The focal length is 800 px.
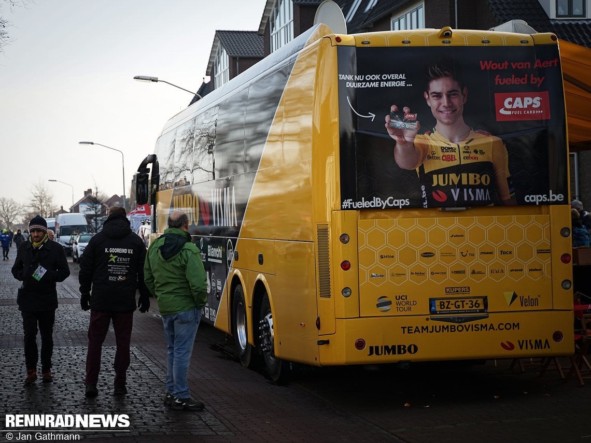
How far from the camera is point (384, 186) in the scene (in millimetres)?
7590

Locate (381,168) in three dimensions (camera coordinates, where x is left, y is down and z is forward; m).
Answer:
(-0.81, -0.51, 7.58)

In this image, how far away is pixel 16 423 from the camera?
7242 millimetres

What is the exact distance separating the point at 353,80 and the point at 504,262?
230 cm

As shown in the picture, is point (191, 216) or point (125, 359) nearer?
point (125, 359)

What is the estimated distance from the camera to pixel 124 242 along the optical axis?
28.7ft

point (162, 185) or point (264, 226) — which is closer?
point (264, 226)

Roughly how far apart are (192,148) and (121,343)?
5.49m

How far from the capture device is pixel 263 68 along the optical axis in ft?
32.4

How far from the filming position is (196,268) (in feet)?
25.4

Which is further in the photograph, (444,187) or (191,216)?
(191,216)

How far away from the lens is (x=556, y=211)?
791 cm

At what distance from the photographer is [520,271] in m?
7.83

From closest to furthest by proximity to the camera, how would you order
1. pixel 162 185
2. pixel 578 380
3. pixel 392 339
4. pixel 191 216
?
pixel 392 339 → pixel 578 380 → pixel 191 216 → pixel 162 185

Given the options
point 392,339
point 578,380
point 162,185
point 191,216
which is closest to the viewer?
point 392,339

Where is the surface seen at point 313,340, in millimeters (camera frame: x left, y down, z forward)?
(-174, 1161, 7781)

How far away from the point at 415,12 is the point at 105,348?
782 inches

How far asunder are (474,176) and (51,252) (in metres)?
5.01

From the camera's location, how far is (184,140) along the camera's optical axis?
14.3 m

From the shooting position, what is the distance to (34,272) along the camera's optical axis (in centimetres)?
929

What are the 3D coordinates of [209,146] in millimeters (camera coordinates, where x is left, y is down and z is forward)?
(1317, -1153, 12258)

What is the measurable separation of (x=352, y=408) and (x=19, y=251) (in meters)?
4.46

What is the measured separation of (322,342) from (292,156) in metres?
1.99
